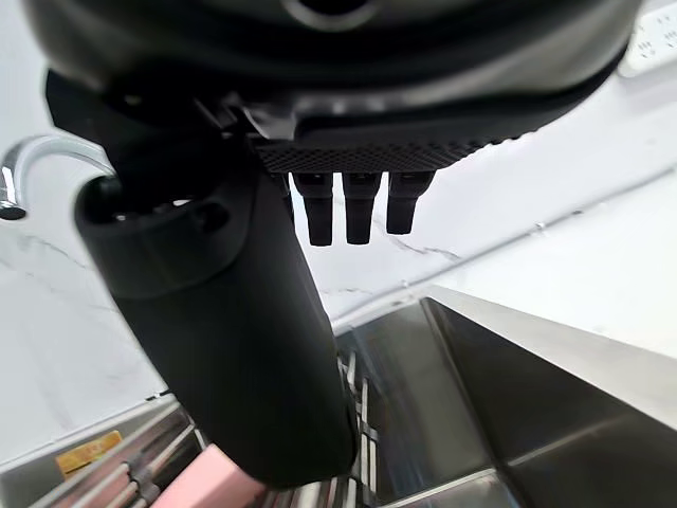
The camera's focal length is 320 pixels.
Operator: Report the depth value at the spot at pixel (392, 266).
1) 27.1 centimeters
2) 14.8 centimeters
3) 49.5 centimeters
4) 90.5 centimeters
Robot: 3)
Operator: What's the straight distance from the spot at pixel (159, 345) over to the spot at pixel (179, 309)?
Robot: 0.8 centimeters
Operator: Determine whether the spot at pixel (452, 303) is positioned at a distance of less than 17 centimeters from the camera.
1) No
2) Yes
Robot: 1)
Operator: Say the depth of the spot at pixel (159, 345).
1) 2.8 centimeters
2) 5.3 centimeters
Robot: 2)
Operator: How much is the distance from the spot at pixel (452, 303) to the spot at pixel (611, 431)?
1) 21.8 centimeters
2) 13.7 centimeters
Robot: 2)
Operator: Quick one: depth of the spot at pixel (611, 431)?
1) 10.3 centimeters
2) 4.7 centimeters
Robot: 1)
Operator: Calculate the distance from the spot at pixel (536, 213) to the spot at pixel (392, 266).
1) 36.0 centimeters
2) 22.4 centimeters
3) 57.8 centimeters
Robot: 2)
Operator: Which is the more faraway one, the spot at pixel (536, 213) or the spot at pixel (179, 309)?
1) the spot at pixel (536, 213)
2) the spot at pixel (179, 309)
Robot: 1)
